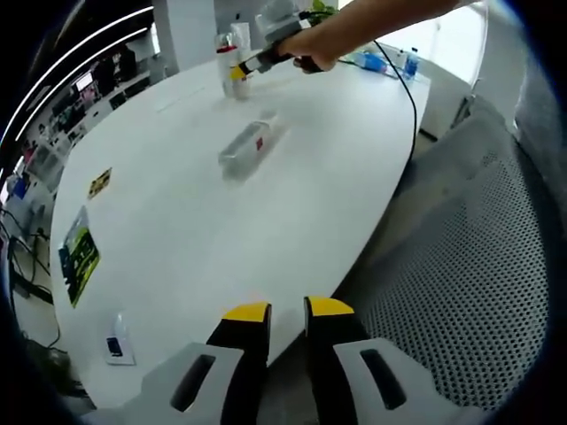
Query: How much further from the camera does point x=264, y=102 appear to be than point x=418, y=260?
A) 39.0 centimetres B) 21.2 centimetres
Result: B
Query: How much further from the camera does point x=252, y=112 appear to be than point x=187, y=193?
A) 5.8 centimetres B) 10.8 centimetres
Result: B
Query: How much further from the camera does point x=256, y=119 appear to be than point x=261, y=315?
A) 32.0 centimetres B) 20.9 centimetres
Result: B
Query: what is distance of point x=384, y=215 to the camera
A) 11.3 centimetres B) 19.2 centimetres
Result: B
Query: For the log: distance between point x=261, y=315 and point x=252, y=112?
A) 33.2 centimetres B) 65.1 centimetres
Result: A
Query: Measure the straight-line distance from point x=256, y=119 to point x=418, y=260.
A) 51.4 centimetres B) 84.7 centimetres C) 18.9 centimetres D) 31.2 centimetres
Result: D
